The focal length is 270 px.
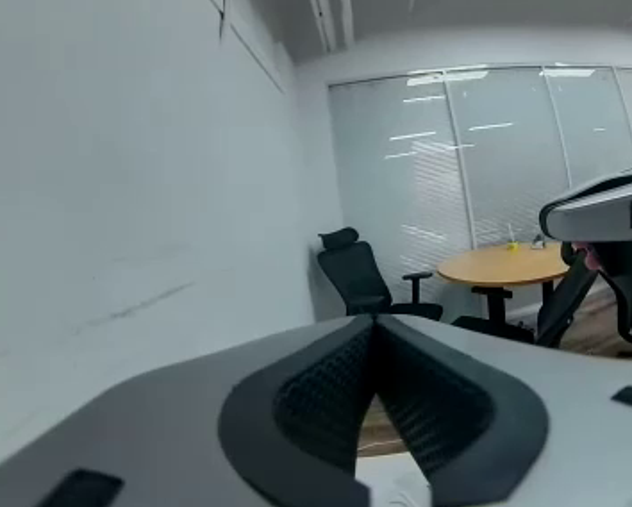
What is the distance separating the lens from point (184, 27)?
66.4 cm

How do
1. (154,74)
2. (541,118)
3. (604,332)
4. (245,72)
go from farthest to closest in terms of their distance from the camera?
1. (541,118)
2. (604,332)
3. (245,72)
4. (154,74)

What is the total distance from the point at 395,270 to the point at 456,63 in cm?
188.7

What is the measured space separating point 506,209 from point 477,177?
14.64 inches

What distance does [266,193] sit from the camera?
134.9 centimetres

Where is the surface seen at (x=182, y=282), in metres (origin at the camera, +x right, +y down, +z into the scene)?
(-0.350, 0.086, 0.717)

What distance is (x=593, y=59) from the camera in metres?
1.298

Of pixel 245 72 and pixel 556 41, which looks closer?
pixel 245 72

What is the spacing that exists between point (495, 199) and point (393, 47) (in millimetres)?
1618

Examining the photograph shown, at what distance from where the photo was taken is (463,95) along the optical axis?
175.5 cm

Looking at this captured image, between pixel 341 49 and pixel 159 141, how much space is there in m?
2.053

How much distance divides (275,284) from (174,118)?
85.7cm

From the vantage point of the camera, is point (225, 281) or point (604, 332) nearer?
point (225, 281)

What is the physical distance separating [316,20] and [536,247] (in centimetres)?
234.6

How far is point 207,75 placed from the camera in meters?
0.835

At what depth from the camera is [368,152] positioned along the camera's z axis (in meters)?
2.012

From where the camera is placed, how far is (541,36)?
141.8 cm

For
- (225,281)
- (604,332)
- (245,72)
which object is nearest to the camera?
(225,281)

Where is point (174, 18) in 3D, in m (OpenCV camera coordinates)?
(-0.485, -0.674, 0.607)

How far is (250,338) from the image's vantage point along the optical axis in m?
1.033

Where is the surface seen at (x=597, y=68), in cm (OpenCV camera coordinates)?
(276.7, -170.5, 132.2)

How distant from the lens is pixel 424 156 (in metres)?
1.921

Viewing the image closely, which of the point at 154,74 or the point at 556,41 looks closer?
the point at 154,74
